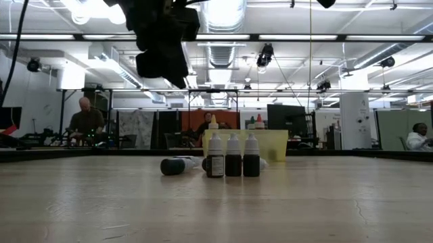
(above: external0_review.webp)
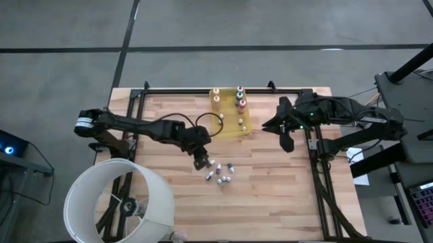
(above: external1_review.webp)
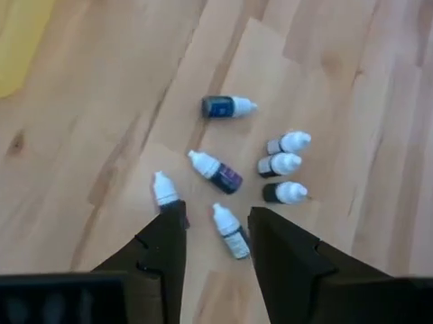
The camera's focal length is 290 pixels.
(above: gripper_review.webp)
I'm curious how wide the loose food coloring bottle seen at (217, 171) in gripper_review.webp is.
Around 1.9 cm across.
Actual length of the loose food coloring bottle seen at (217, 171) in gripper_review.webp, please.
My estimate is 4.9 cm.
